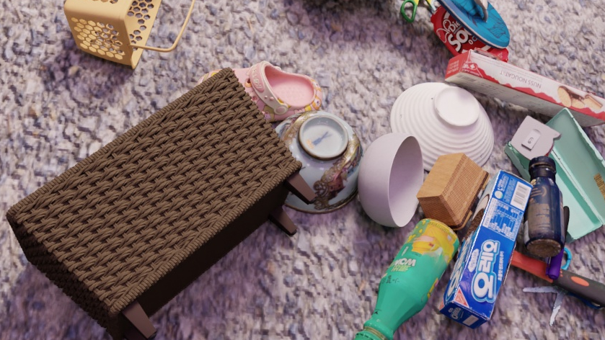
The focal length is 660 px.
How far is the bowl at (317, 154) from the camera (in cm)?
96.2
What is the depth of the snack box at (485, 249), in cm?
92.4
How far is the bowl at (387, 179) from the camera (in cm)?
95.2
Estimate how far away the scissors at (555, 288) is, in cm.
97.5
